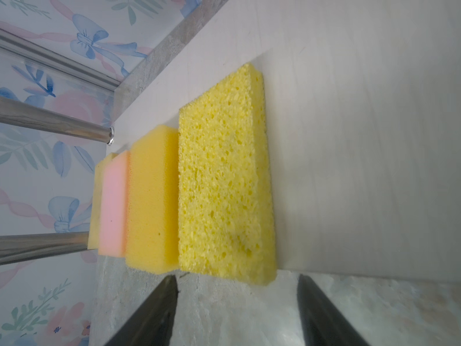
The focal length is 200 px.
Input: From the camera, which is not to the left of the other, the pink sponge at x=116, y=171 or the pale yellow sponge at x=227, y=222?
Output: the pale yellow sponge
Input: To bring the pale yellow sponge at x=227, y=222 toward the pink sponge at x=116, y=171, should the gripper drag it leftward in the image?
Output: yes
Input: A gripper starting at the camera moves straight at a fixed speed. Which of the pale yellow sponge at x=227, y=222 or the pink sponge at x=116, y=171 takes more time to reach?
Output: the pink sponge
